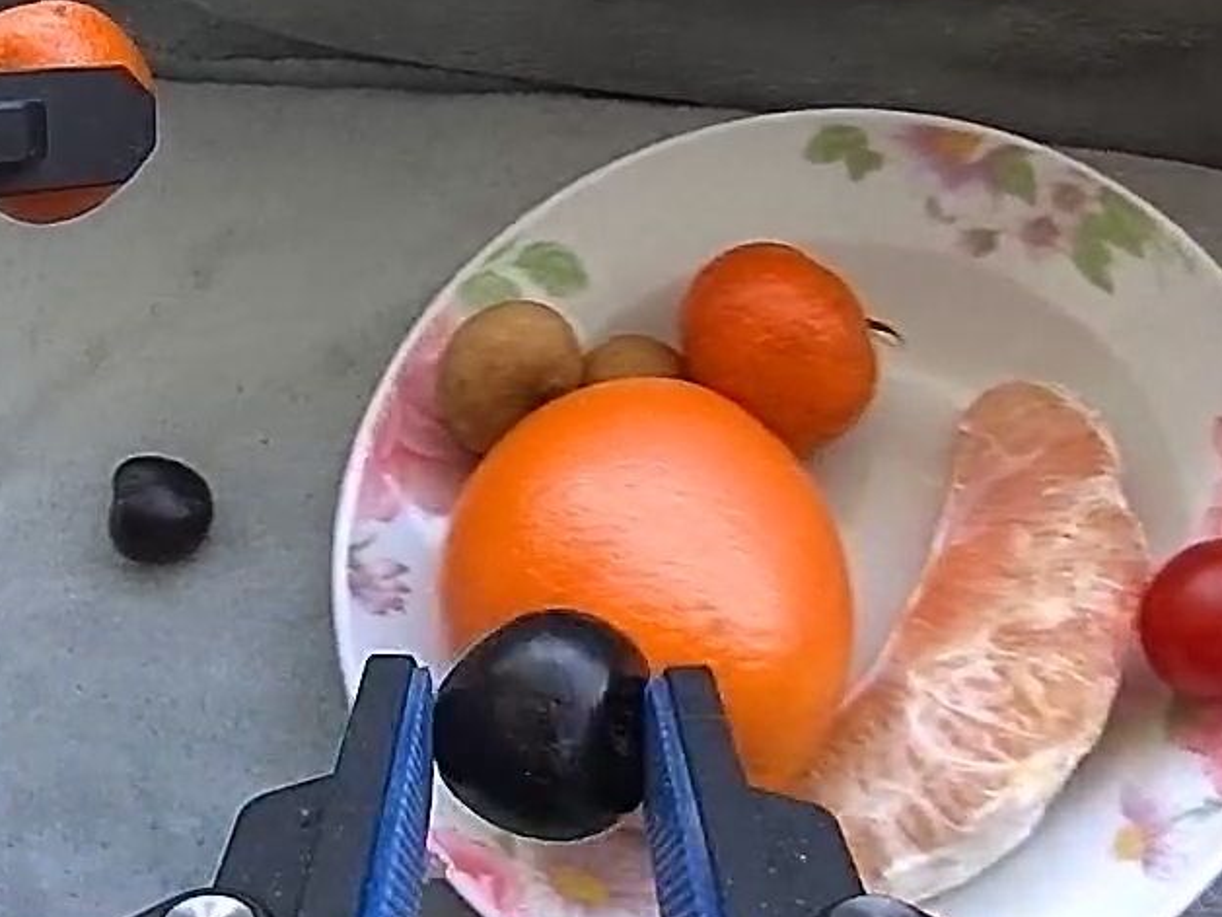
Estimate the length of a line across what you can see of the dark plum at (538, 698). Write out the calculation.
Actual size ≈ 2.5 cm
Edge pixels: (536, 842), (540, 612)
Apparent size = √((540 − 536)² + (842 − 612)²) = 230 px
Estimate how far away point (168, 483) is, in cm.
25.3
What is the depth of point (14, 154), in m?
0.149
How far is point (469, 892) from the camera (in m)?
0.178
